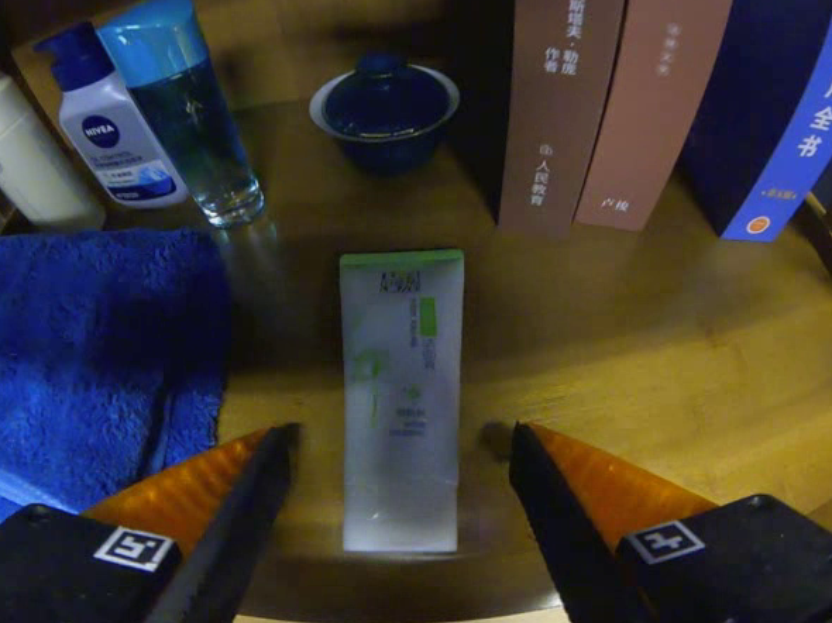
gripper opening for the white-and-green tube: 4.4 cm
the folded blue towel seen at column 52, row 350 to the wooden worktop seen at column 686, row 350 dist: 24.4 cm
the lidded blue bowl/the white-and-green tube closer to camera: the white-and-green tube
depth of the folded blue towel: 12.3 cm
